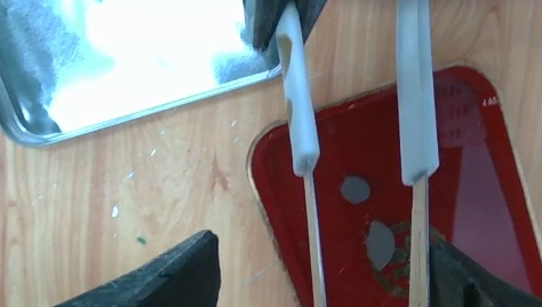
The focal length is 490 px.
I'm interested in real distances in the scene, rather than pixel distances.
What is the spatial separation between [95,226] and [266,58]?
156 mm

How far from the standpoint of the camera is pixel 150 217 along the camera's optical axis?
13.15 inches

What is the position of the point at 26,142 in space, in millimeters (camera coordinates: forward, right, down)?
(324, -148, -6)

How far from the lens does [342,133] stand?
0.320 metres

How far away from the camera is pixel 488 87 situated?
0.304 m

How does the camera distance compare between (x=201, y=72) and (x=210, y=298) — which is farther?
(x=201, y=72)

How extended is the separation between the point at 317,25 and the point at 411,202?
131 millimetres

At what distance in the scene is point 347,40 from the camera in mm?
318

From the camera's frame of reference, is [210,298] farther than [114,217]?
No

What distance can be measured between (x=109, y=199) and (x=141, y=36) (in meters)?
0.106

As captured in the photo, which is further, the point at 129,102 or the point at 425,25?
the point at 129,102

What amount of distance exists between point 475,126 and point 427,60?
19.2 cm

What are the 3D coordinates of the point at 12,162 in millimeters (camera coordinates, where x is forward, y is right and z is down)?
(334, -161, 6)

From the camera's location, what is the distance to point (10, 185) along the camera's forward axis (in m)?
0.335

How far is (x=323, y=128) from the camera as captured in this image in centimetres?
32.0

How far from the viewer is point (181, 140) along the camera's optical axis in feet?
1.077

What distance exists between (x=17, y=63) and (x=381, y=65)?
0.738 feet

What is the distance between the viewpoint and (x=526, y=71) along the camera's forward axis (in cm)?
31.4

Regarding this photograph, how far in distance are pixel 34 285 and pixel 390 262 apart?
0.237m

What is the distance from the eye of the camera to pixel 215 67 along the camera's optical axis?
1.053ft

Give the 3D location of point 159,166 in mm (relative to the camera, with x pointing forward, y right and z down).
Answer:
(331, -71, 9)
